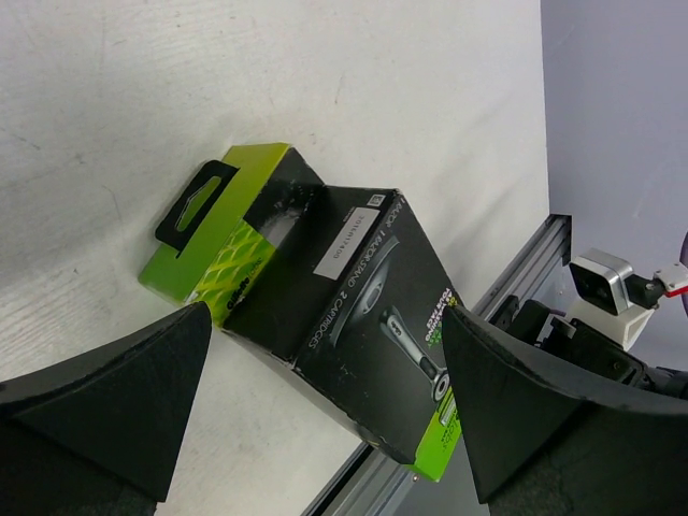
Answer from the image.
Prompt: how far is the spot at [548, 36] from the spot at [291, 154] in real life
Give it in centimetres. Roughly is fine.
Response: 55 centimetres

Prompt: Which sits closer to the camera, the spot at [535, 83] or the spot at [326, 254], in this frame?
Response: The spot at [326, 254]

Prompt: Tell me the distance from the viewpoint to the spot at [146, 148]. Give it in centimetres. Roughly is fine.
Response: 22 centimetres

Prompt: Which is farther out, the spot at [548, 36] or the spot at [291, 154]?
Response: The spot at [548, 36]

